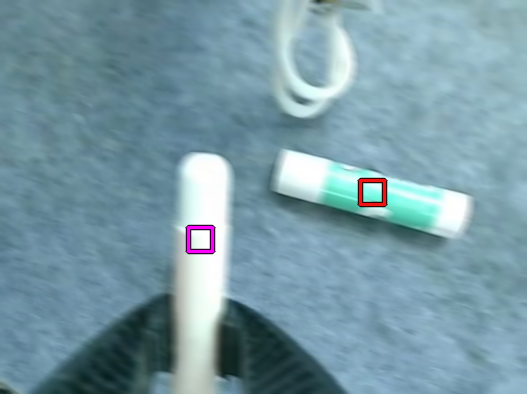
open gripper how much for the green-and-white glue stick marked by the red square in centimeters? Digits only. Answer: 2.0
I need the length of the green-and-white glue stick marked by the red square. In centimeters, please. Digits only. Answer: 8.3
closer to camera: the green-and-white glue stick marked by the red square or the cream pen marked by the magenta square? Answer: cream pen
